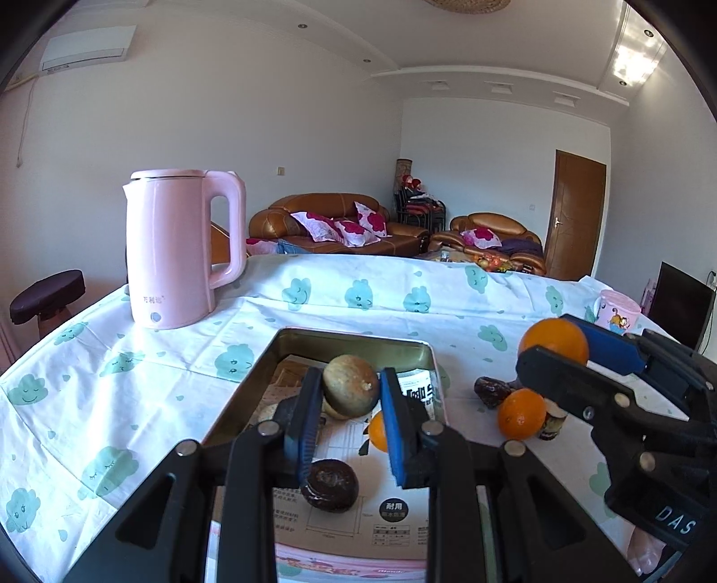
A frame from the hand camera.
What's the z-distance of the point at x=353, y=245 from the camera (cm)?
246.5
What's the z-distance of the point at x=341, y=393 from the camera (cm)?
10.7
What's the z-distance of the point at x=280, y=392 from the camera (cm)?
24.1
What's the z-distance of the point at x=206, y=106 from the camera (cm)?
160.0
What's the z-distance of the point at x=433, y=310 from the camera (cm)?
42.5
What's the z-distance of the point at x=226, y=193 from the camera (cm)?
32.2
